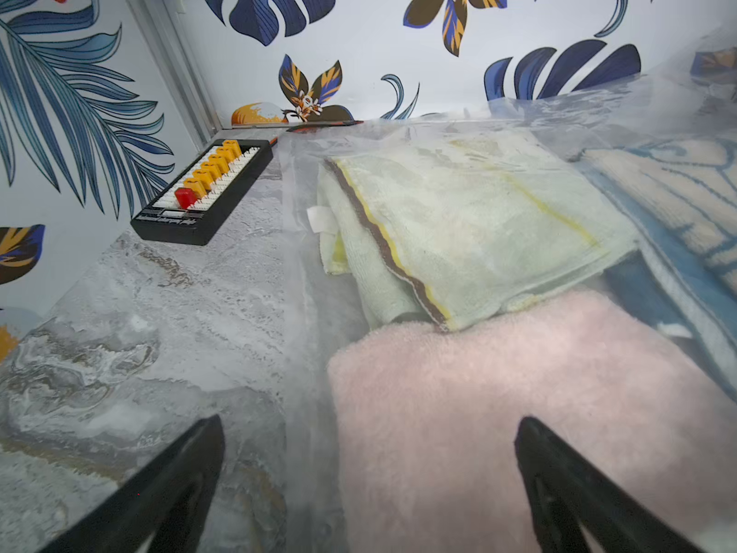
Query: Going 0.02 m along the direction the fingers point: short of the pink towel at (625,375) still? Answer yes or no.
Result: Yes.
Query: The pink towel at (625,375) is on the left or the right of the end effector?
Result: right
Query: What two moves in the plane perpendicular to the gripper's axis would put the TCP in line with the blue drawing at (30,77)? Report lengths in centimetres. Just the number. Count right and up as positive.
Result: -28.1, 10.1
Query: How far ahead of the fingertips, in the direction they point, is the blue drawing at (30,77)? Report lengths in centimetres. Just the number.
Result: 23.0
